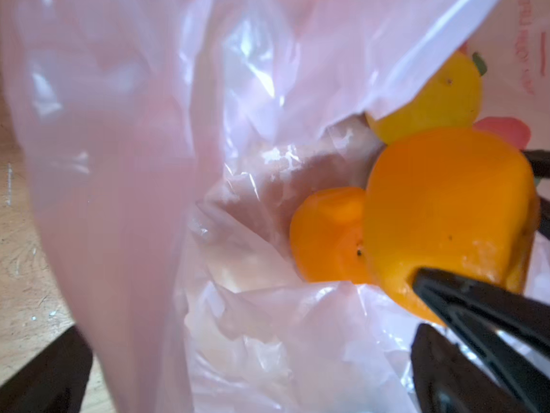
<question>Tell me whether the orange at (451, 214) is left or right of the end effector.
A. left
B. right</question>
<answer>B</answer>
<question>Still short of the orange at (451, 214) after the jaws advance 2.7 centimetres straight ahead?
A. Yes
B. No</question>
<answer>A</answer>
